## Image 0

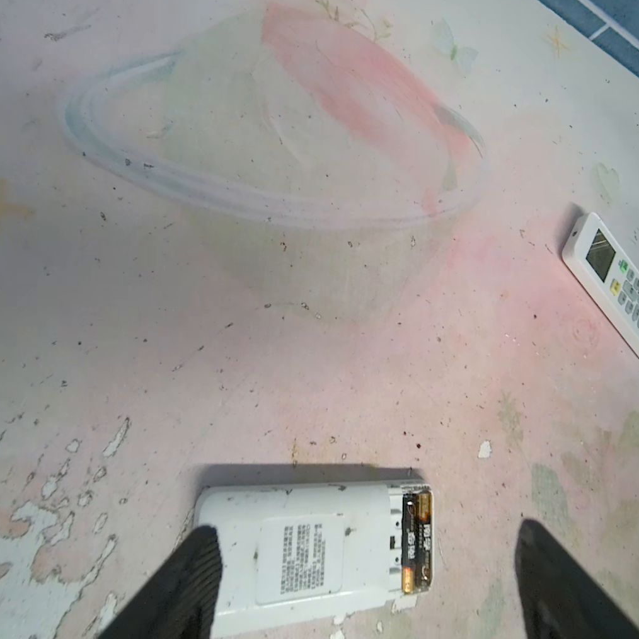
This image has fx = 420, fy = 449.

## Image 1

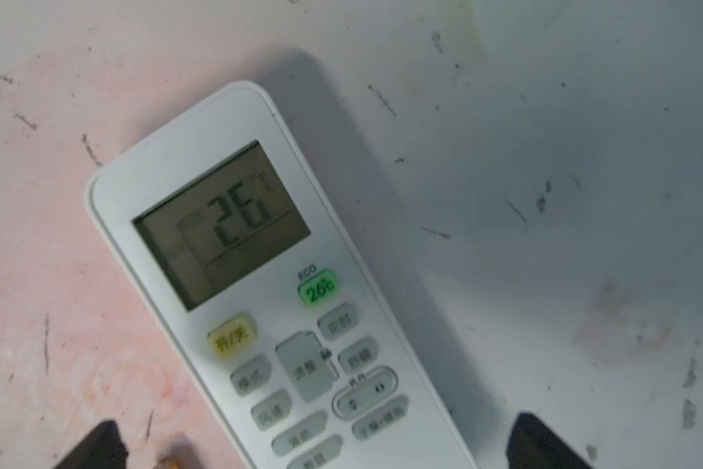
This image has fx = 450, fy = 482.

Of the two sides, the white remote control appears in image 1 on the left.
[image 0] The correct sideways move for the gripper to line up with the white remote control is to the right.
